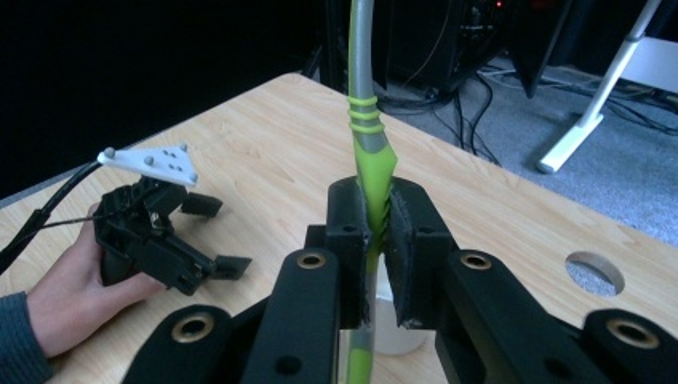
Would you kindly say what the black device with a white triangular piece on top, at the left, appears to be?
It appears to be a hand-held gripper with two black fingers.
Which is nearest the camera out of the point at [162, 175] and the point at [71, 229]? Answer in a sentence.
Of the two, the point at [162, 175] and the point at [71, 229], the one nearest the camera is the point at [162, 175].
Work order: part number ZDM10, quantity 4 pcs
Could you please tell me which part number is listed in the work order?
The part number listed is ZDM10.
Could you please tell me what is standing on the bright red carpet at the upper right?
The carpet there is actually bluish-grey rather than red, and a white metal leg or stand is resting on it.
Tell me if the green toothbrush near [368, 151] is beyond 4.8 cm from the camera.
yep
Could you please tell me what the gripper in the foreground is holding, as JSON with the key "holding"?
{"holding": "a green and grey toothbrush"}
